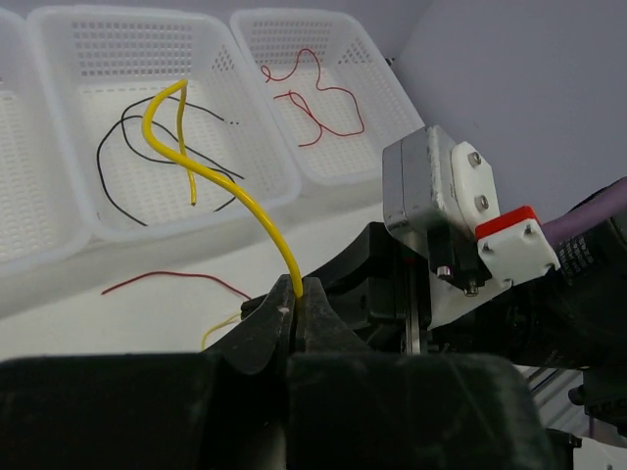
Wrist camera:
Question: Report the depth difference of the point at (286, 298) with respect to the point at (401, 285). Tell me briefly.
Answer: Just about -6.5 cm.

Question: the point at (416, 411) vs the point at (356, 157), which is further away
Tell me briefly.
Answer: Farther: the point at (356, 157)

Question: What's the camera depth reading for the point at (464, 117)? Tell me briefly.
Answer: Looks like 79.5 cm.

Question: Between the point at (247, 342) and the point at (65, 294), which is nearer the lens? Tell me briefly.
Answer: Should be the point at (247, 342).

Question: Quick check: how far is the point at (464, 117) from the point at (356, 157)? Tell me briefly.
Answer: Somewhere around 27.0 cm.

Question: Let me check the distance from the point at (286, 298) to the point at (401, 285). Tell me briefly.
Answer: 8.1 cm or so.

